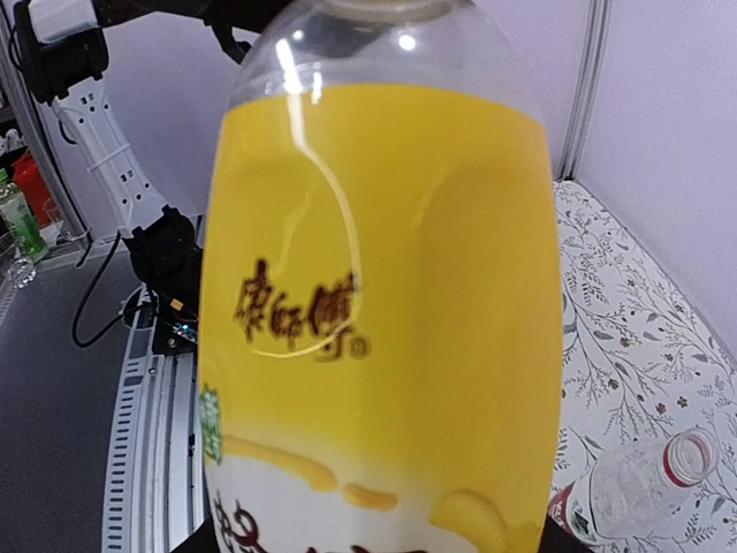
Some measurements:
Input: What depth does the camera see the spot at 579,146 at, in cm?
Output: The depth is 72 centimeters.
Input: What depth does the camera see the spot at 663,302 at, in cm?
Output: The depth is 49 centimeters.
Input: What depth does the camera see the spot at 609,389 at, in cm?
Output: The depth is 40 centimeters.
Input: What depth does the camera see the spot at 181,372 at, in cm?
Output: The depth is 44 centimeters.
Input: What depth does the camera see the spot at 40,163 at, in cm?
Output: The depth is 50 centimeters.
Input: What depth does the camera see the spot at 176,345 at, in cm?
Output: The depth is 47 centimeters.
